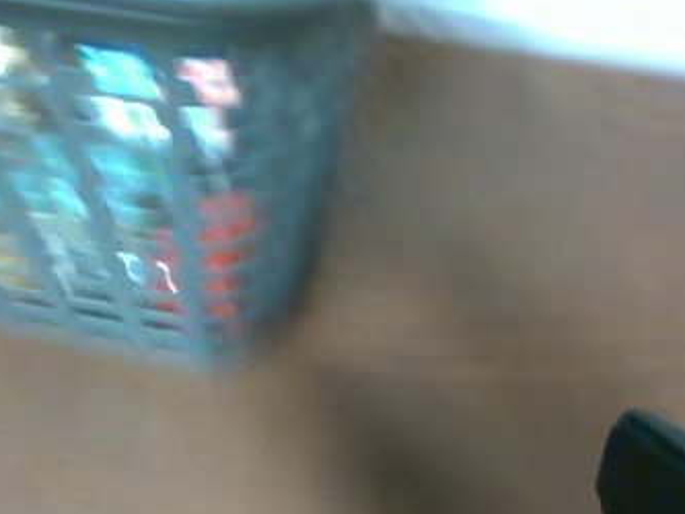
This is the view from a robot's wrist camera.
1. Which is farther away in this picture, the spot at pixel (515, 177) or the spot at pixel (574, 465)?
spot at pixel (515, 177)
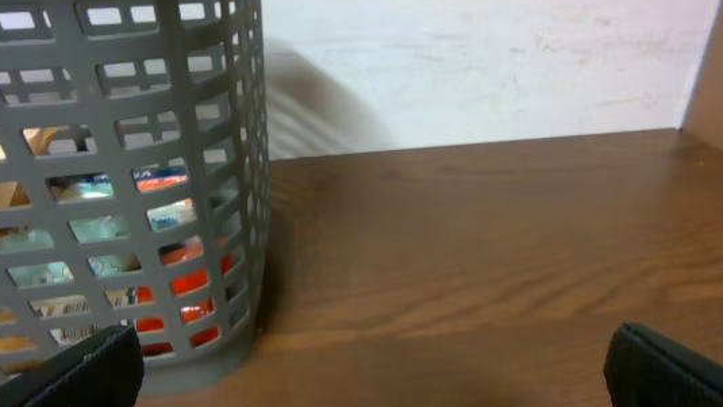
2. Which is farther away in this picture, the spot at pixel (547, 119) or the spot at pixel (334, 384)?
spot at pixel (547, 119)
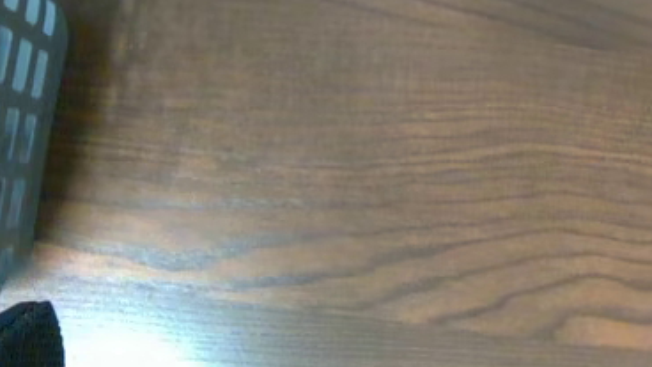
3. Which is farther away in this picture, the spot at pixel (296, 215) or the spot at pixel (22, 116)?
spot at pixel (296, 215)
